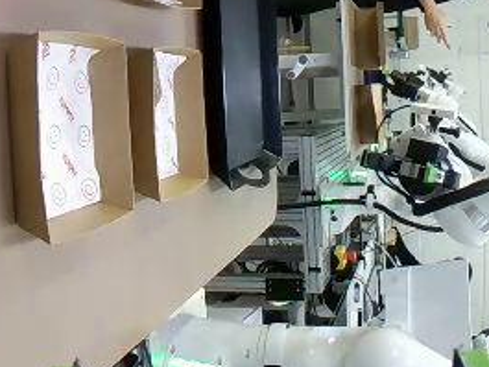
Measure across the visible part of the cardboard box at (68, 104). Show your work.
Physical size: about 15.3 cm
Endpoints: (65, 32), (76, 237)
Size in pixels = sqrt((76 - 65)^2 + (237 - 32)^2) = 205 px
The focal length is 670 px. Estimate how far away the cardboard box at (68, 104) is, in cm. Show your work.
Depth = focal length * physical size / size in pixels = 670 * 15.3 / 205 = 50.0 cm
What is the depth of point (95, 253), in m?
0.536
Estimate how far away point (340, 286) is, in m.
2.669
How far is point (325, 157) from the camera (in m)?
2.891
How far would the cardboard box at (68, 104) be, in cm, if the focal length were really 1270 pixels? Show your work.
Depth = focal length * physical size / size in pixels = 1270 * 15.3 / 205 = 94.8 cm
